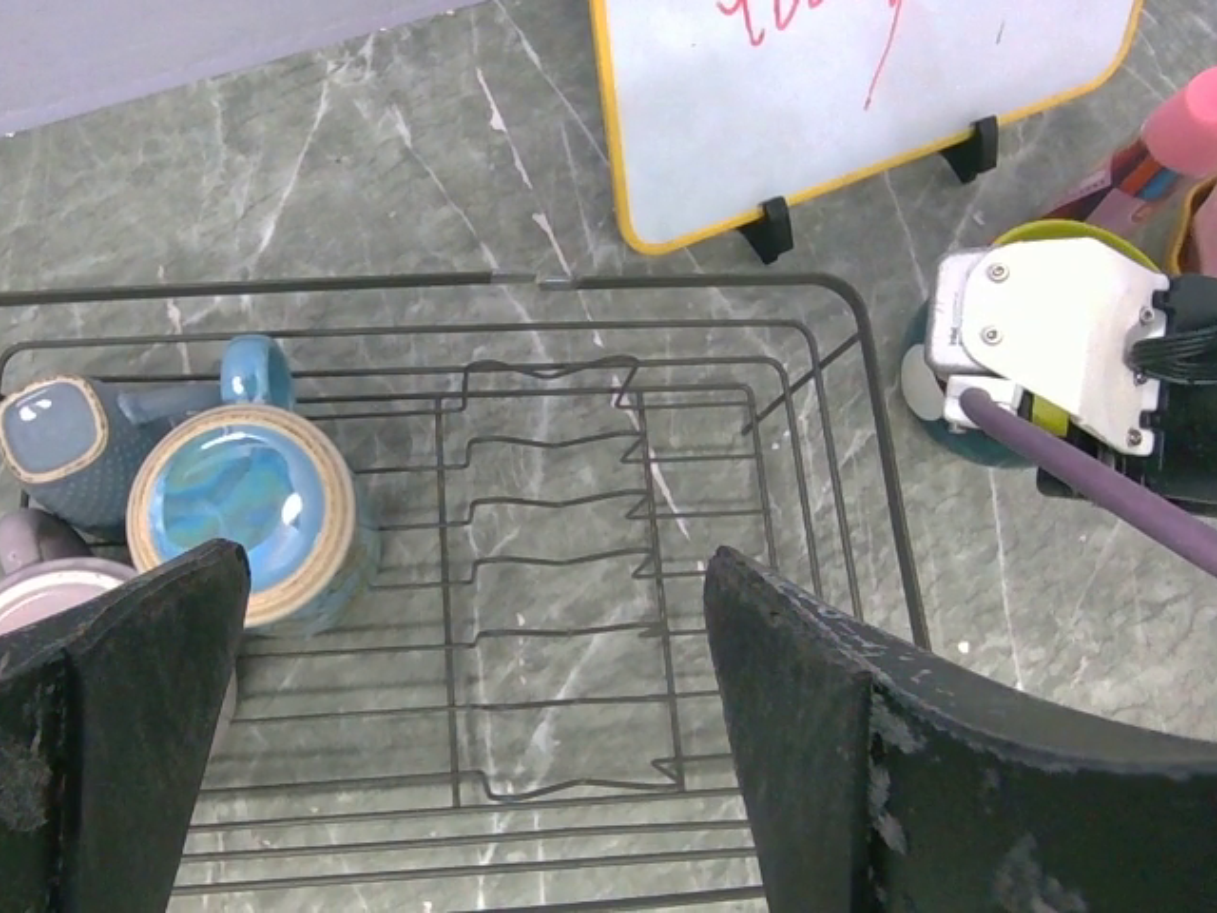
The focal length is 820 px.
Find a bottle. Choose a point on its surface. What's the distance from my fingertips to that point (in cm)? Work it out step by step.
Where the fingertips would meet: pixel (471, 558), depth ≈ 14.9 cm
Bottle: pixel (1204, 128), depth ≈ 39.1 cm
Ahead = object depth − fingertip depth = 39.1 − 14.9 = 24.2 cm
Right of the fingertips ≈ 34.3 cm
Down from the fingertips ≈ -17.8 cm
Distance = √(ahead² + right² + down²) = √(24.2² + 34.3² + (-17.8)²) = 45.6 cm
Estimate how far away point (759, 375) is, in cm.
47.5
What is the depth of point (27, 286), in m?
0.469
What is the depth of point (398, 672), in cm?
42.1
